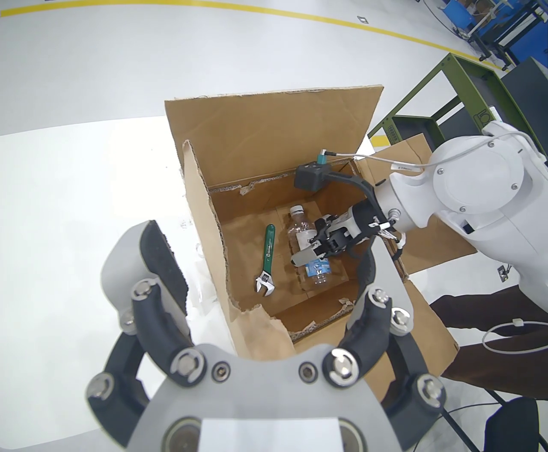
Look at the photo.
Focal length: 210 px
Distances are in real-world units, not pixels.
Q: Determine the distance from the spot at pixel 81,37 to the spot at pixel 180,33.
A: Looks like 24.8 inches.
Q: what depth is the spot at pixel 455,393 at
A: 43.3 inches or so.
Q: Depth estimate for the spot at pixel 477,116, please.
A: 24.9 inches.
